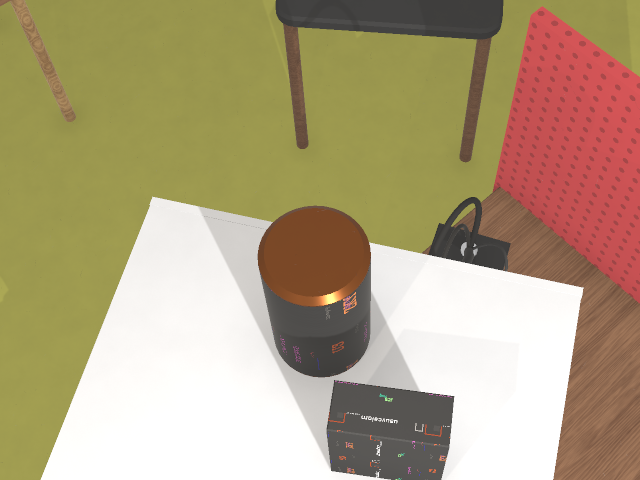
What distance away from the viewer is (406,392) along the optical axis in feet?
1.833

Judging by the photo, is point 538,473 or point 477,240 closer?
point 538,473

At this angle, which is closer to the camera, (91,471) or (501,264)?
(91,471)

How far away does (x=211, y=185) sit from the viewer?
2251 mm

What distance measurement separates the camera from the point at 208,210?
0.722m

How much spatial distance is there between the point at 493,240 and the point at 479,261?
0.036 metres

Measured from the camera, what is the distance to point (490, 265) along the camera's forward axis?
1251 millimetres

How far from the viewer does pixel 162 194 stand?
2245mm

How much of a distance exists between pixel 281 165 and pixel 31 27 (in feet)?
2.045

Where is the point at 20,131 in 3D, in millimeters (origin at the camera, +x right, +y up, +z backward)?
(-720, 261, -2347)

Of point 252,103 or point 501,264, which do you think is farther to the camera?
point 252,103

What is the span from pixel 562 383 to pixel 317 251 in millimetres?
203

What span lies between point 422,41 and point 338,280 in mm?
1956

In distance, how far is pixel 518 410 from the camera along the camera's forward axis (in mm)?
640

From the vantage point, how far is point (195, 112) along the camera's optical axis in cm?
235.2

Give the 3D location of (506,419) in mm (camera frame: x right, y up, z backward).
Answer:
(122, -117, -637)

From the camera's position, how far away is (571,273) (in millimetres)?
1406
